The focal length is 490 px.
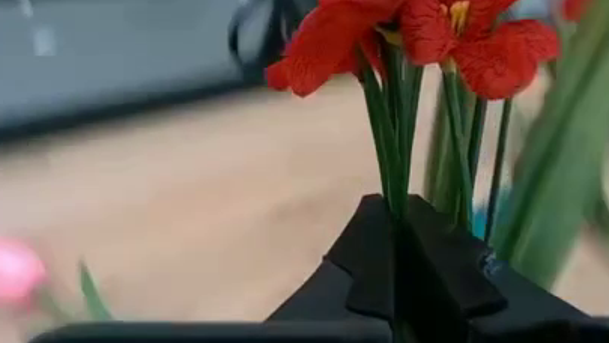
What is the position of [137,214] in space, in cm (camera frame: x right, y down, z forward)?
(-12.4, 3.1, 37.9)

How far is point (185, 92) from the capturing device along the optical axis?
0.449 m

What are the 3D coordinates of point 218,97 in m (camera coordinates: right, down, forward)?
(-0.080, -0.070, 0.462)

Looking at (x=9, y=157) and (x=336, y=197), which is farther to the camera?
(x=336, y=197)

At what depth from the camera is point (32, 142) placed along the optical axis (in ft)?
1.265

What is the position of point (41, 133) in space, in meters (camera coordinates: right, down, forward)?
(-0.202, -0.030, 0.390)

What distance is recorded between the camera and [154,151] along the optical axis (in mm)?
413

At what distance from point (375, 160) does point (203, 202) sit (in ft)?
0.563

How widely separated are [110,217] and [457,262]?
1.128 ft

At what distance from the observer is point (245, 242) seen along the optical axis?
15.40 inches

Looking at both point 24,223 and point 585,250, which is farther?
point 585,250

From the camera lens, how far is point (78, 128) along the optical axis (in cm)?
40.3

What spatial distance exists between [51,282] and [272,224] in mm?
159

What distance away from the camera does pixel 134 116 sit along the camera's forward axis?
0.424 metres

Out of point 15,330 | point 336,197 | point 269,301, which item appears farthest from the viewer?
point 336,197

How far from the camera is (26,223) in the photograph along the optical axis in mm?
354

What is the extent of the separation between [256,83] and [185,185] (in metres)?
0.135

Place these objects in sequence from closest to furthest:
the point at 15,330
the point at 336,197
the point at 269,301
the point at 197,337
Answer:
the point at 197,337 → the point at 15,330 → the point at 269,301 → the point at 336,197

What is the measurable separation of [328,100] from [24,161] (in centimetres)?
27.2

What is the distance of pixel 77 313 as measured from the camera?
0.333 meters

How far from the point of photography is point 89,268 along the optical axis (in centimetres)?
35.0

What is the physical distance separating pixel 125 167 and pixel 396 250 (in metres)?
0.352
